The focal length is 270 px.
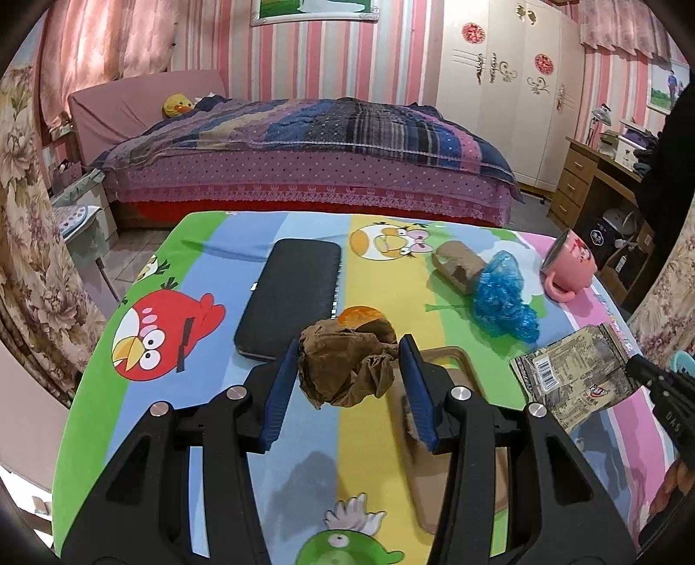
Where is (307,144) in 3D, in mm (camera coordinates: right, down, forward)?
(-148, -485, 898)

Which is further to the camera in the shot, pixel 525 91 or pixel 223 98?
pixel 223 98

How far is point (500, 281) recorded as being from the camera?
0.764 feet

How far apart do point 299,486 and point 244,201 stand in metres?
1.094

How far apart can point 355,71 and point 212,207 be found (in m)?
2.202

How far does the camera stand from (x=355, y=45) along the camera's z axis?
1962 millimetres

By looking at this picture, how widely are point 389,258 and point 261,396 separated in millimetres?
259

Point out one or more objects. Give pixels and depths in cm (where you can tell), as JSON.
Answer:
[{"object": "tabletop", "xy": [197, 493]}, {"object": "black case", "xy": [291, 296], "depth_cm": 24.4}, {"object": "cardboard tube", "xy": [456, 265], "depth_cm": 26.4}]

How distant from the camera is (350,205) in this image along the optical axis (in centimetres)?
103.3

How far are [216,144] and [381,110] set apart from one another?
3.058 feet

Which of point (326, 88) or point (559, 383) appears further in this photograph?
point (326, 88)

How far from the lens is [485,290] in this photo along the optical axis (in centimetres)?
23.6

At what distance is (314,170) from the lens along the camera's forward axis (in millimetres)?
954

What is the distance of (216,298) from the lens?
0.256 meters

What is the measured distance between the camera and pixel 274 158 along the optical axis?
0.930m

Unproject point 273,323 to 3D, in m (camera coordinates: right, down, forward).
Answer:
(-0.063, 0.040, 0.221)

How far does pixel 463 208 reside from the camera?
991 mm

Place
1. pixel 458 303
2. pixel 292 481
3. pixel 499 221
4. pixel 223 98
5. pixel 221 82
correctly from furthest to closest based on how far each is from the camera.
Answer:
1. pixel 221 82
2. pixel 223 98
3. pixel 499 221
4. pixel 458 303
5. pixel 292 481
